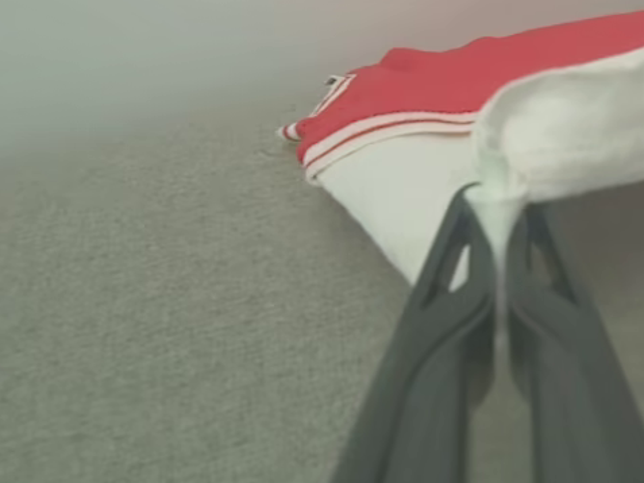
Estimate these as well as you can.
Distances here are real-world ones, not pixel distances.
[request] Please give distance of pixel column 257, row 382 from pixel column 234, row 116. A rough figure will do.
[reply] 6 in
[request] Can you tell how far pixel column 174, row 382 is from the camera? A rough figure will do.
[reply] 9 in
[request] What's the distance from my viewpoint to pixel column 188, row 62? A rough figure will do.
[reply] 19 in
[request] How distant is pixel column 188, row 62 from pixel column 633, row 312? A rough figure will do.
[reply] 15 in
[request] Which is more close to camera, pixel column 633, row 312 or pixel column 54, row 352?
[reply] pixel column 633, row 312
[request] Estimate the distance from the camera to pixel column 189, row 421. A rough figure will do.
[reply] 8 in
[request] If I drew a straight line from pixel column 174, row 382 to pixel column 54, row 352, how long would it be? A rough figure will do.
[reply] 2 in
[request] Which is further into the scene, pixel column 257, row 382 or pixel column 234, row 116?
[reply] pixel column 234, row 116
